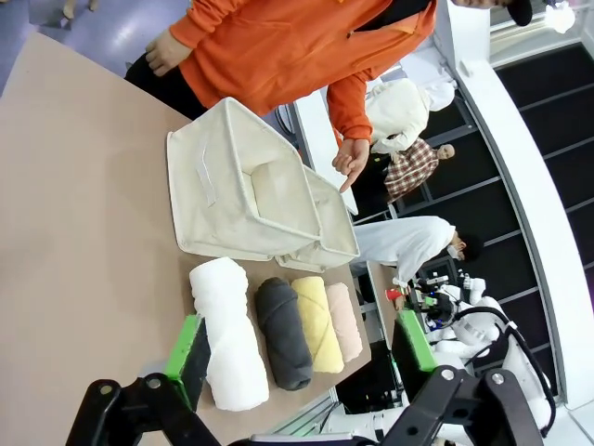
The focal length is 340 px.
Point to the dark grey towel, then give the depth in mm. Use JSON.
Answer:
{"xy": [283, 329], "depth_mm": 583}

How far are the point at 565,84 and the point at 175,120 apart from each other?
16.928 ft

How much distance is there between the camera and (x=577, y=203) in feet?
10.51

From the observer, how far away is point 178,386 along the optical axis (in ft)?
0.33

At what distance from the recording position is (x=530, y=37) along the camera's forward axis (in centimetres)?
337.4

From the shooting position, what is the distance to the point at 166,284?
44.5 centimetres

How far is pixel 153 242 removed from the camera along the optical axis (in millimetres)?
449

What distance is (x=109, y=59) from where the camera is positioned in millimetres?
1456

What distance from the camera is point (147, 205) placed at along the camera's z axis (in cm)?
46.1

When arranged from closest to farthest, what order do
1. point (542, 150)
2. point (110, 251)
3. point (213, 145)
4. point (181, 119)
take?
1. point (110, 251)
2. point (213, 145)
3. point (181, 119)
4. point (542, 150)

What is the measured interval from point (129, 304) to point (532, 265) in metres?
4.70

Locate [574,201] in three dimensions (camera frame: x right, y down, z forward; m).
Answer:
(3.551, -0.346, 3.229)

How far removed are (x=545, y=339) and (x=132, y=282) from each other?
4776mm

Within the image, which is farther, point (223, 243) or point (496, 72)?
point (496, 72)

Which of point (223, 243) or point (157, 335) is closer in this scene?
point (157, 335)

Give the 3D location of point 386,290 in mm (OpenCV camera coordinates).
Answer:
(639, 440, 2303)

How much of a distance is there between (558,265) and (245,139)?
4316 mm

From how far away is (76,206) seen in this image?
0.35 meters

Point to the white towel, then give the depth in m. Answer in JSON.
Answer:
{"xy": [227, 335], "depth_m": 0.431}
